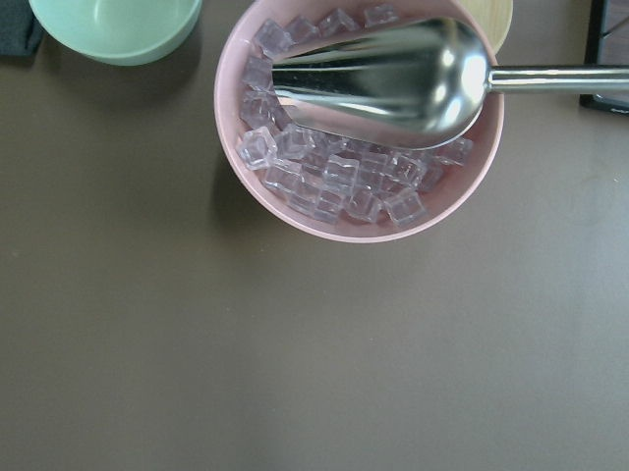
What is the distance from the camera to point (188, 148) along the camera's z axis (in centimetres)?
39.7

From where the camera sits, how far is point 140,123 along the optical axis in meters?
0.396

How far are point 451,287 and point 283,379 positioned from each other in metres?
0.167

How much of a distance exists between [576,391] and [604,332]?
0.059 meters

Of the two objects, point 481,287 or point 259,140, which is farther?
point 481,287

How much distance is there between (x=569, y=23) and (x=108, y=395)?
1.745ft

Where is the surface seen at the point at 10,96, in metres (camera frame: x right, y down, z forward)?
(-0.264, -0.119, 0.391)

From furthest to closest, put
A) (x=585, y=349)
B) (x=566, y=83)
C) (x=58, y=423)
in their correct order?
(x=585, y=349) > (x=58, y=423) > (x=566, y=83)

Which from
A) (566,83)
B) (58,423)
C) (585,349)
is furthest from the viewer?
(585,349)

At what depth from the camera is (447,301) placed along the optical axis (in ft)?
1.312

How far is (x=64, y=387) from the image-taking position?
14.82 inches

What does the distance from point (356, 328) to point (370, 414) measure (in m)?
0.074

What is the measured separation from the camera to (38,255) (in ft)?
1.258

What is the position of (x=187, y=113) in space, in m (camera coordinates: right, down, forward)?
(-0.113, -0.106, 0.399)

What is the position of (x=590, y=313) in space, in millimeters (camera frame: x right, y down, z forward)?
(246, 71, 406)

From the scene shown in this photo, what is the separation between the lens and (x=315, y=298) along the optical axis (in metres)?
0.394

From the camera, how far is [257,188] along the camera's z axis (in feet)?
1.021

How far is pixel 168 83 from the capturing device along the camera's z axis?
400 millimetres

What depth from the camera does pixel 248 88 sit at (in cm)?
34.1

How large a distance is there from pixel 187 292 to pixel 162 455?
0.446 ft

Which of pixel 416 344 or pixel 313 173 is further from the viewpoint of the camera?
pixel 416 344

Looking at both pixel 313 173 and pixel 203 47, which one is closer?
pixel 313 173

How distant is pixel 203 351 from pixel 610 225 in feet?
1.247
